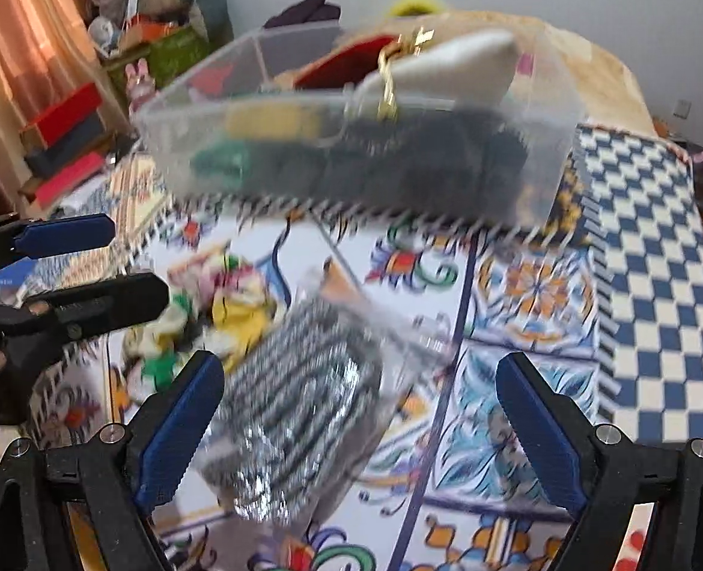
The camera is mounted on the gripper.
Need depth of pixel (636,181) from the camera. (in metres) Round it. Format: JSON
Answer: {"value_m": 0.19}
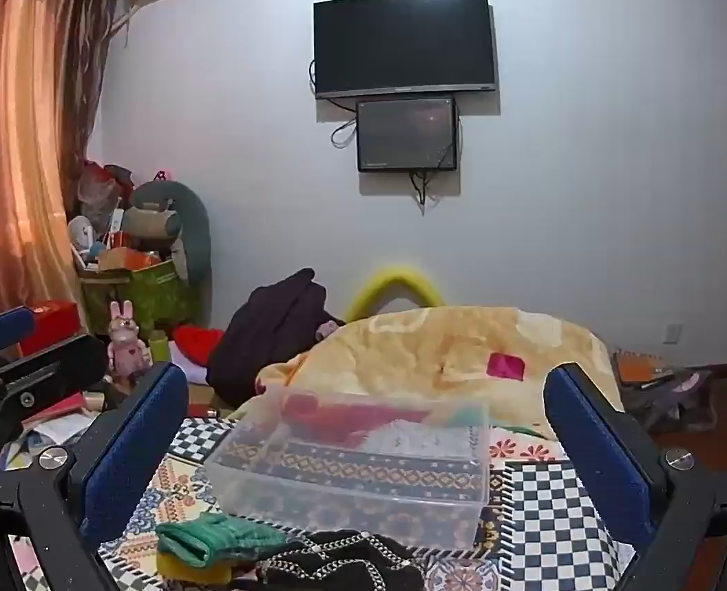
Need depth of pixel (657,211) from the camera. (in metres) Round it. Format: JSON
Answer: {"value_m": 1.45}
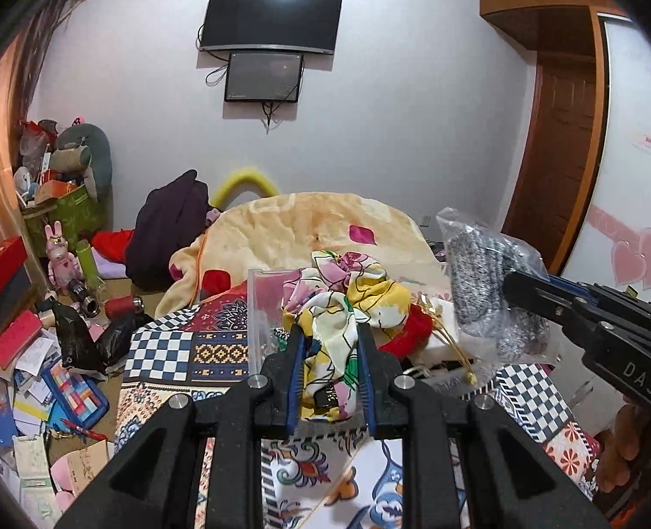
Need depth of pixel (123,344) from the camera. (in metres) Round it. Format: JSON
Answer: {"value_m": 0.48}
